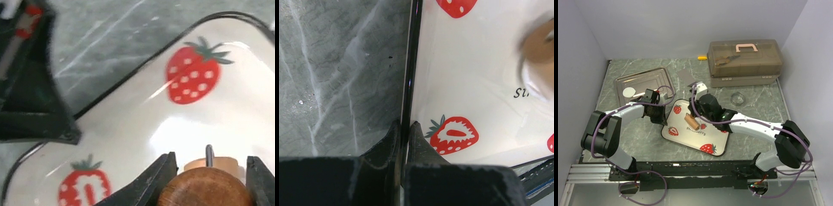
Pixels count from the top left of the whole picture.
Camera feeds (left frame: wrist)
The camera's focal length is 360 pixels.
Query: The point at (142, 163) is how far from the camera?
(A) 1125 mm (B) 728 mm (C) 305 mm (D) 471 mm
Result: C
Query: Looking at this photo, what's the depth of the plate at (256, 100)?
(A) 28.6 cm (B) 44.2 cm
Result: A
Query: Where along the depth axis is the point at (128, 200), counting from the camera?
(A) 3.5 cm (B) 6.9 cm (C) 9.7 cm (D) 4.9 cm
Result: C
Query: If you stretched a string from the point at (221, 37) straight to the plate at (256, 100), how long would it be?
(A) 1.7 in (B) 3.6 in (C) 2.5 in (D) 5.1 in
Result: C
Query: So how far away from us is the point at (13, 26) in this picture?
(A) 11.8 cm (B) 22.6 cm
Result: B
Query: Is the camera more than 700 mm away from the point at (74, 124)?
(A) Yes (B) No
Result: B
